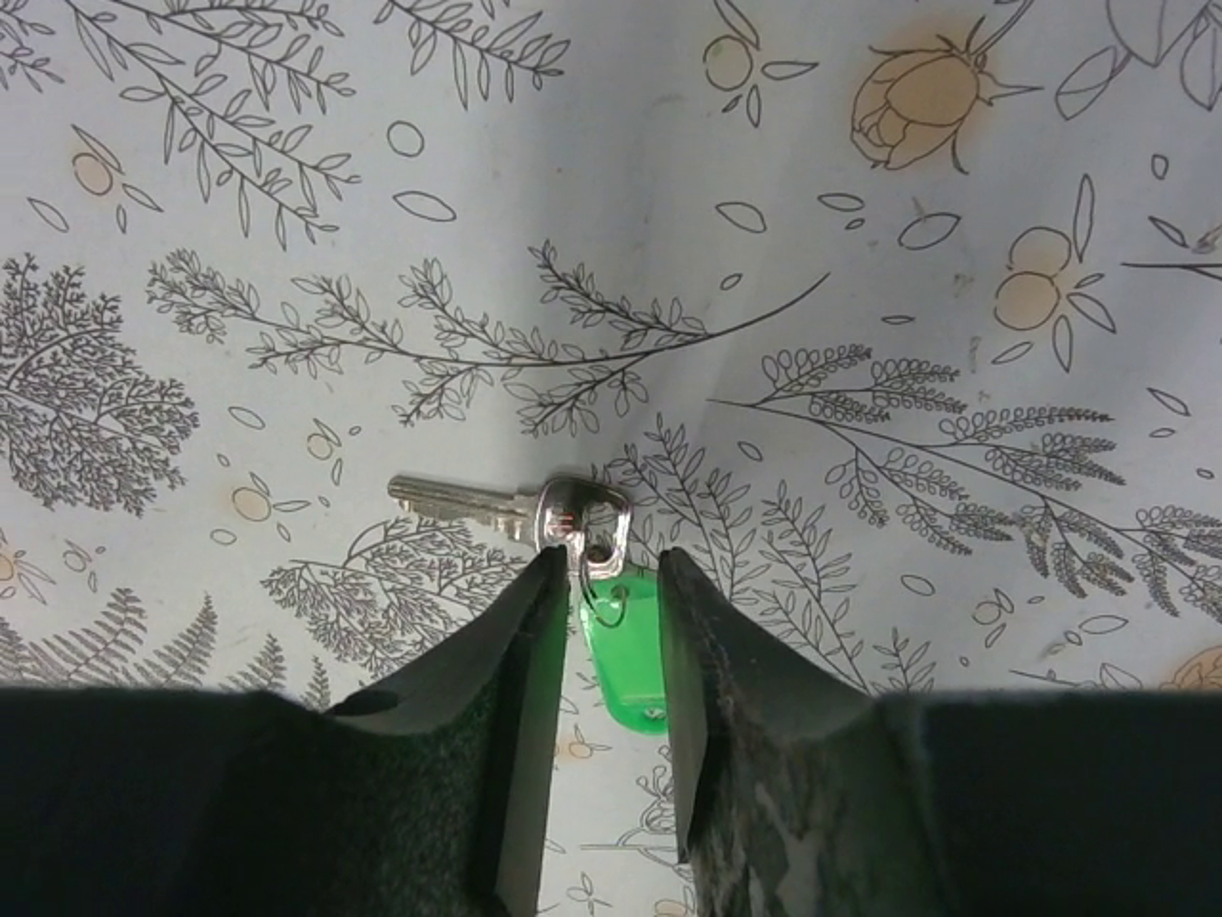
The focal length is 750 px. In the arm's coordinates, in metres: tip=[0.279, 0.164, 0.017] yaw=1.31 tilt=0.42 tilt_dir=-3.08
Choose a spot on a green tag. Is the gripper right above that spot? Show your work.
Green tag: pixel (621, 621)
Spot straight below the gripper: (621, 533)
Error right in the picture ≈ 0.000 m
Error up in the picture ≈ -0.024 m
Picture right, in the arm's axes = (cos(yaw), sin(yaw)) = (cos(1.31), sin(1.31)) = (0.258, 0.966)
Picture up, in the arm's axes = (-sin(yaw), cos(yaw)) = (-0.966, 0.258)
Move = error right × picture right + error up × picture up = 0.000 × (0.258, 0.966) + (-0.024) × (-0.966, 0.258) = (0.023, -0.006) m
Goal = tip + move = (0.279, 0.164) + (0.023, -0.006) = (0.302, 0.158) m
Length of the move = √(0.023² + (-0.006)²) = 0.024 m
Lined up (within 0.02 m)? 0.024 ≥ 0.02, so no
